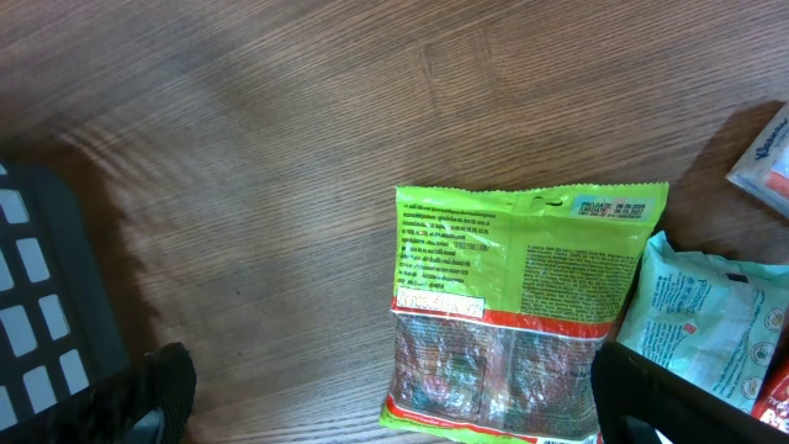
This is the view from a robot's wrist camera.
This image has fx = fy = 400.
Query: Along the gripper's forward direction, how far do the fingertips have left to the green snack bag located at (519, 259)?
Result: approximately 11.8 centimeters
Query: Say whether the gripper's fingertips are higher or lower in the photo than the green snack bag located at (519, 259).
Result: lower
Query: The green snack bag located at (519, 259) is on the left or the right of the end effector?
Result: right
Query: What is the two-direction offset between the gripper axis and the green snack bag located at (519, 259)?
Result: 6.8 centimeters to the right and 4.2 centimeters down
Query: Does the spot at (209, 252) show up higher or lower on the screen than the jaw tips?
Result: higher
